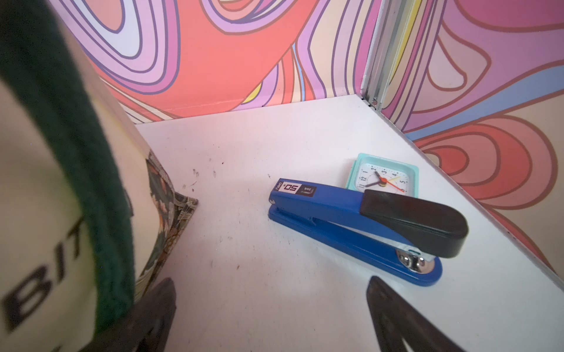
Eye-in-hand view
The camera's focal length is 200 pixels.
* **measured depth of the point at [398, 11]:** 32 centimetres
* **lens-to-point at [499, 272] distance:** 17 centimetres
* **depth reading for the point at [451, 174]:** 27 centimetres
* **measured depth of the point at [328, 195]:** 17 centimetres
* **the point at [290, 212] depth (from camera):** 20 centimetres
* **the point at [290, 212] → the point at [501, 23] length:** 27 centimetres
